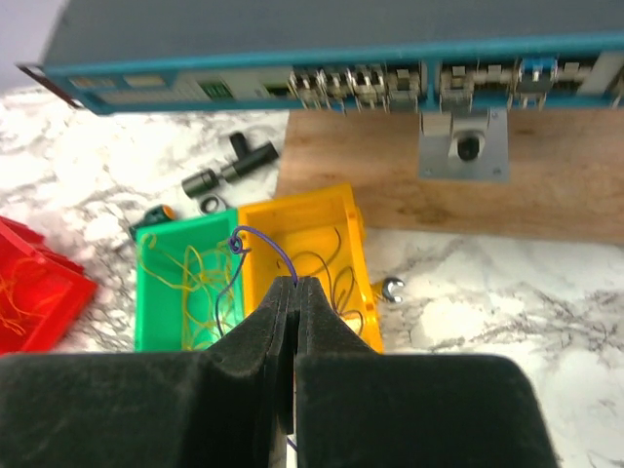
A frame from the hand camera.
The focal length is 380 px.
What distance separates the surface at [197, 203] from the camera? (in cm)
50.9 centimeters
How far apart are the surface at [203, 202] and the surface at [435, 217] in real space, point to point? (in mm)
292 millimeters
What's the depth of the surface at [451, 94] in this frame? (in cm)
17.1 centimeters
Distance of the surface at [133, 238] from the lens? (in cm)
48.9 centimeters
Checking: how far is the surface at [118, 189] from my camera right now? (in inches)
21.4 inches
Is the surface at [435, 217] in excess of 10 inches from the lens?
yes
